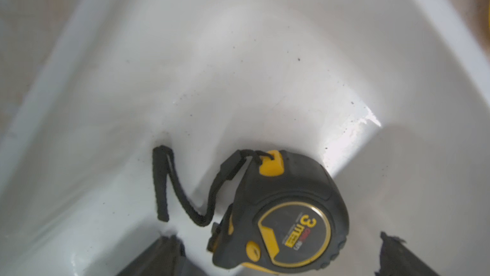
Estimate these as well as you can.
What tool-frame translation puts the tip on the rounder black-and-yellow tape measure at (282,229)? Right by 0.6 cm; up by 0.1 cm; forward by 0.6 cm
